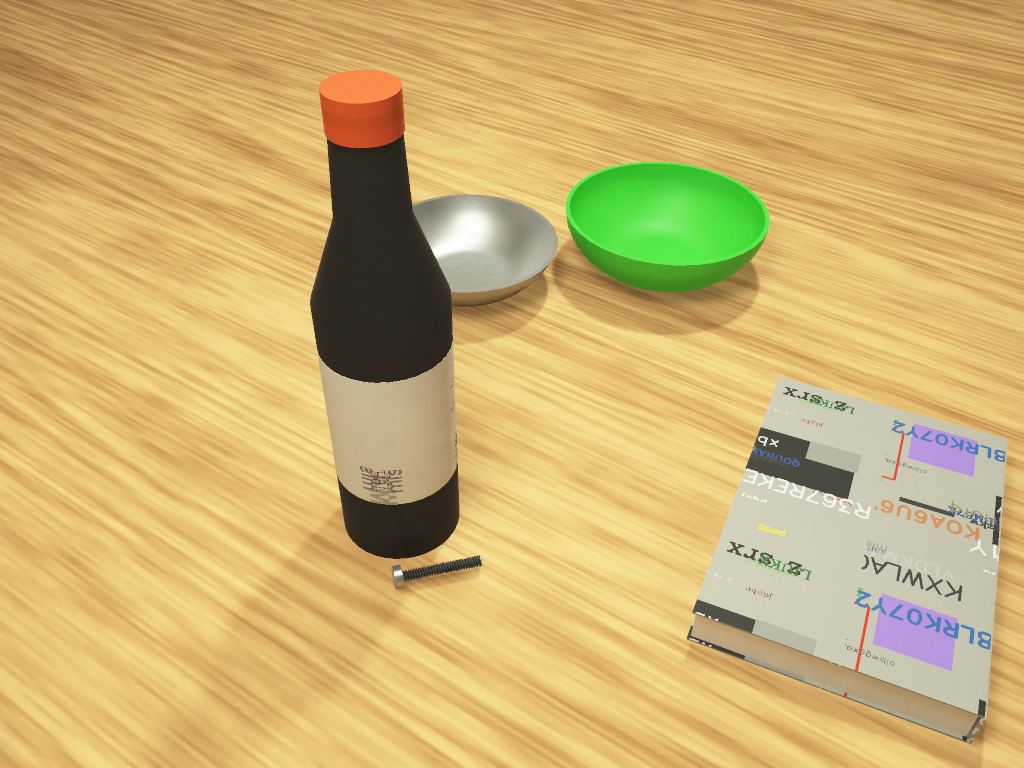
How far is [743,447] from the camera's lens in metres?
0.53

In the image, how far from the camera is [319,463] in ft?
1.71

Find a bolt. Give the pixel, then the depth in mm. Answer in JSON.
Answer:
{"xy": [432, 570], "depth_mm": 456}

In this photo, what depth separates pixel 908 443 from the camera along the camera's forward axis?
507 millimetres

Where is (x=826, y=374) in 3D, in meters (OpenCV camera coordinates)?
(0.194, -0.006, 0.584)

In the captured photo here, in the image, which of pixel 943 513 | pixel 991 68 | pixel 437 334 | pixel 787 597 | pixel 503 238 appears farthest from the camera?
pixel 991 68

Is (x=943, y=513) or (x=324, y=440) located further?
(x=324, y=440)

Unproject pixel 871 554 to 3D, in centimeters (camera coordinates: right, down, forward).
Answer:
(17.1, 8.1, 44.9)

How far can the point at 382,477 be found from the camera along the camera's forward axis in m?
0.43

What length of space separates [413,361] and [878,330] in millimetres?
360

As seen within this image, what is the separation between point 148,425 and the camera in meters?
0.54

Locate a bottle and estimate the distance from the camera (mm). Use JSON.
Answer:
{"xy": [383, 331], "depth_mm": 380}

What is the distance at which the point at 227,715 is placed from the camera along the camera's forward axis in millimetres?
406

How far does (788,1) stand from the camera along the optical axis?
109.9cm

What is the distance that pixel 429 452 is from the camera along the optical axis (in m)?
0.43

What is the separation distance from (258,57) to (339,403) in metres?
0.67

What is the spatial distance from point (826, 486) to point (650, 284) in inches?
7.47

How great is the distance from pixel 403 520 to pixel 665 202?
0.36m

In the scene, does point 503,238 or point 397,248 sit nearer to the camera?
point 397,248
